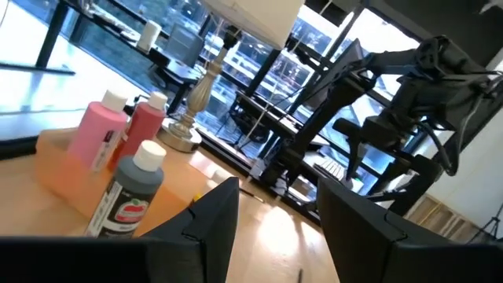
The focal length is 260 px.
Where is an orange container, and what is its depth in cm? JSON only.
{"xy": [77, 185], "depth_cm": 33.8}
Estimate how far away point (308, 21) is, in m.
3.448
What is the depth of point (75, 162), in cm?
33.1
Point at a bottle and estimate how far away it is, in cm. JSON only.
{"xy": [135, 183], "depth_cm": 25.7}
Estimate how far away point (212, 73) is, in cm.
67.7
